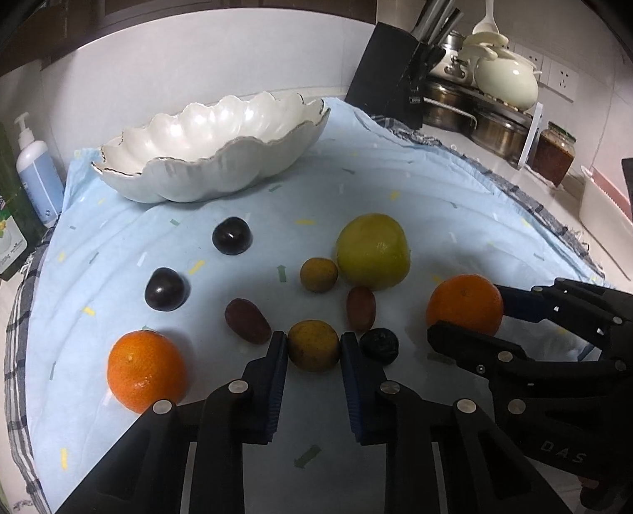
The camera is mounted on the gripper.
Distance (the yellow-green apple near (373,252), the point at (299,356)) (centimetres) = 7.0
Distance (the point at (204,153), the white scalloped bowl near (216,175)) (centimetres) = 16.3
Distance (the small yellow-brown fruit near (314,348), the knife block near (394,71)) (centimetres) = 50.2
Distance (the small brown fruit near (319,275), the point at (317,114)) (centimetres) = 22.1
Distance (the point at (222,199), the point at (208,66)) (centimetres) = 29.7
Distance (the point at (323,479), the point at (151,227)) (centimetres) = 23.7
